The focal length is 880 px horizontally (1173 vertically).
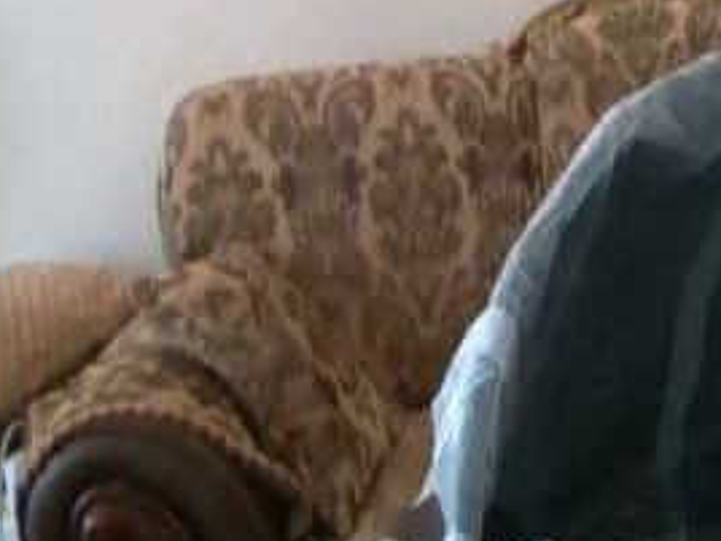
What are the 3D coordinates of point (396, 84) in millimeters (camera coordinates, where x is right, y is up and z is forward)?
(74, 280, 1746)

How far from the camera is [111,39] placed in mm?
1990

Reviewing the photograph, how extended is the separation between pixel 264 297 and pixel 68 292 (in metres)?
0.512

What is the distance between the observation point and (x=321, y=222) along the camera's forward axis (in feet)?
5.626

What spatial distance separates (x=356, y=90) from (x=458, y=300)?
37.4cm

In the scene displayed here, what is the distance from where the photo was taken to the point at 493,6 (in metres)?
2.018

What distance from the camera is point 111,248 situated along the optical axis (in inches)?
80.23

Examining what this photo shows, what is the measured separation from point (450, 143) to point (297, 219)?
32.3 centimetres

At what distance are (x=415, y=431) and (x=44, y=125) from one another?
102.3 centimetres

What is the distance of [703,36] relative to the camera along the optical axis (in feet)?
5.843

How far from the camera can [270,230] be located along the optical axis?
5.617 ft

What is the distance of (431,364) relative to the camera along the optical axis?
67.04 inches

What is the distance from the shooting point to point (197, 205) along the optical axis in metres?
1.716

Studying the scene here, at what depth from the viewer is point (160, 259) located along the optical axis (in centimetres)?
203.7

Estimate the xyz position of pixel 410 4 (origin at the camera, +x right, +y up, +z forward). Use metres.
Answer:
(0.116, 0.464, 2.010)

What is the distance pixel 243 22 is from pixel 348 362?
0.781 m

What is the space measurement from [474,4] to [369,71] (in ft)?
1.267

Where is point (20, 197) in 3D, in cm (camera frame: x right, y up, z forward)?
(-76.7, 12.6, 201.8)
